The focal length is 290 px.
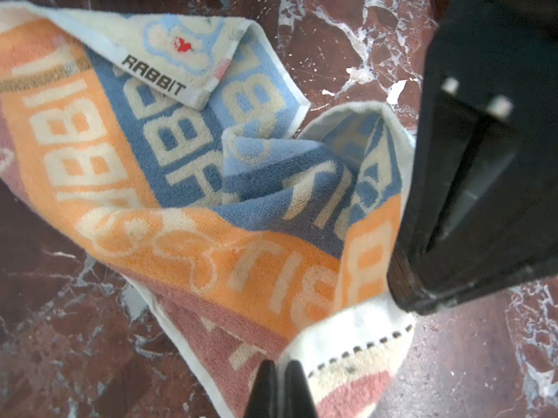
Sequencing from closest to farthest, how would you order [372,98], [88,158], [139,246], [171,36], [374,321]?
[374,321], [139,246], [88,158], [171,36], [372,98]

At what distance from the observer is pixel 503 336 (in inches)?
7.67

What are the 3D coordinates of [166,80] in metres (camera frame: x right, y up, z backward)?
(-0.081, 0.087, -0.212)

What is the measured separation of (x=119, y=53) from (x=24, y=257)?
0.141 meters

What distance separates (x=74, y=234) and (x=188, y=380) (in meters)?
0.101

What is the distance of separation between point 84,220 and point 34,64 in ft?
0.451

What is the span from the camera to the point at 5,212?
19.0 cm

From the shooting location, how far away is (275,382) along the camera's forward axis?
0.266 feet

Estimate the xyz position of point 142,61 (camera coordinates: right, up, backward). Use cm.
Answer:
(-9.7, 9.9, -21.1)

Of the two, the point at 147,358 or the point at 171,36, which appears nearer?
the point at 147,358

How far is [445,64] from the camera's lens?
0.079 m

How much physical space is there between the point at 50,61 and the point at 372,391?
281 millimetres

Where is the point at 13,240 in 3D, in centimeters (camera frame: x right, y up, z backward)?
(-16.6, -1.8, -18.6)

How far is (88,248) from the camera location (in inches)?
6.28

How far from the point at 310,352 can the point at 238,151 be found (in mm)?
112

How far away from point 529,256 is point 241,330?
140mm

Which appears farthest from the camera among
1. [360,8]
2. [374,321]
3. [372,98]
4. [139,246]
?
[360,8]

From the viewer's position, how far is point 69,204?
0.165m

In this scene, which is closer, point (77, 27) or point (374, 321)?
point (374, 321)

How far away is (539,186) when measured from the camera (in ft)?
0.171

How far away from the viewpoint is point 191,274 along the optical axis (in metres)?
0.171

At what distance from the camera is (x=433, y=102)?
3.36 inches

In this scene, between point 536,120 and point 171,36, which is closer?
point 536,120
